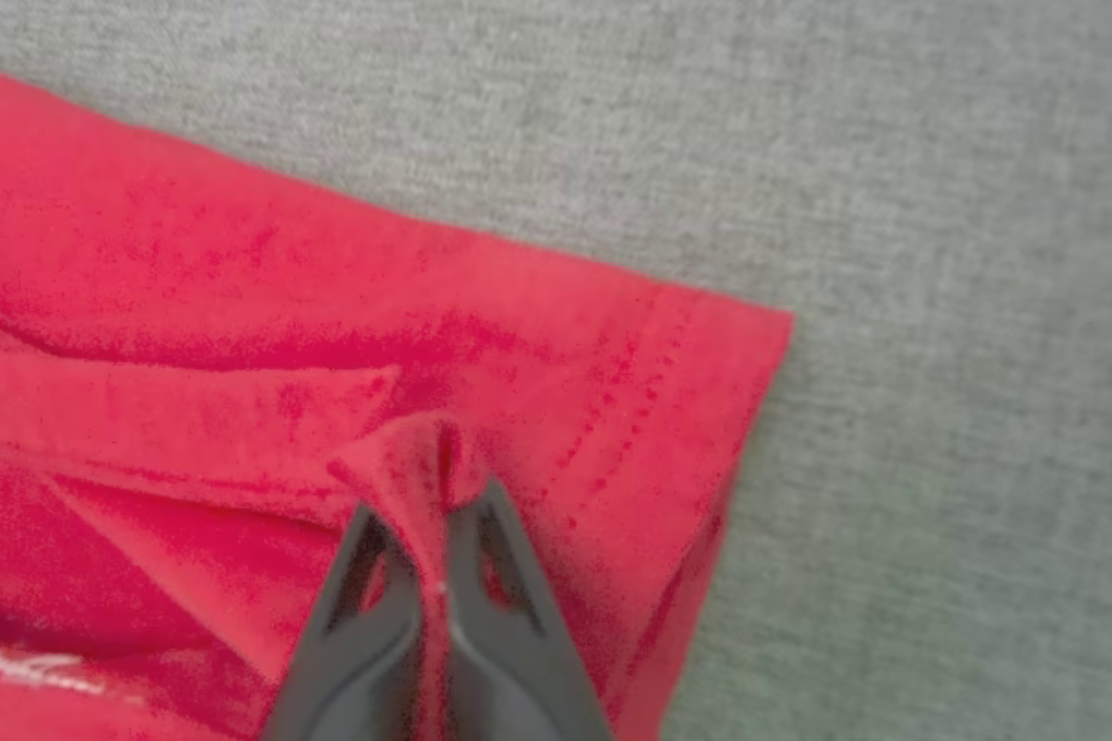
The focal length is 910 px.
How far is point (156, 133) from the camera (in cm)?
14.6
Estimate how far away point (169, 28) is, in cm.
14.9
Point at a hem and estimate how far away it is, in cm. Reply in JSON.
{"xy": [723, 437], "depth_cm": 12.3}
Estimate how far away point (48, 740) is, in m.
0.141
